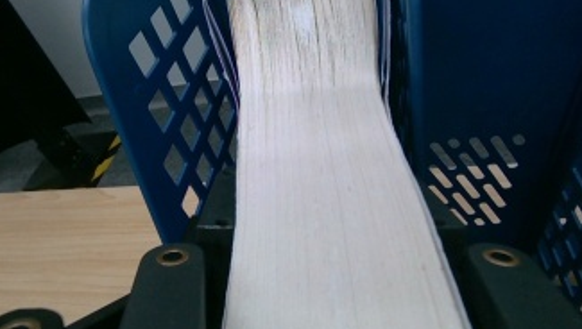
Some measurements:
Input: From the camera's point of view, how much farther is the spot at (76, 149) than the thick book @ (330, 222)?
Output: Relative to the camera, the spot at (76, 149) is deeper than the thick book @ (330, 222) by 55.6 inches.
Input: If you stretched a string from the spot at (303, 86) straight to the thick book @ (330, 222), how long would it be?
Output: Between the spot at (303, 86) and the thick book @ (330, 222), the distance is 2.3 inches.
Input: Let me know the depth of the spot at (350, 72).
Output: The estimated depth of the spot at (350, 72) from the camera is 4.9 inches.
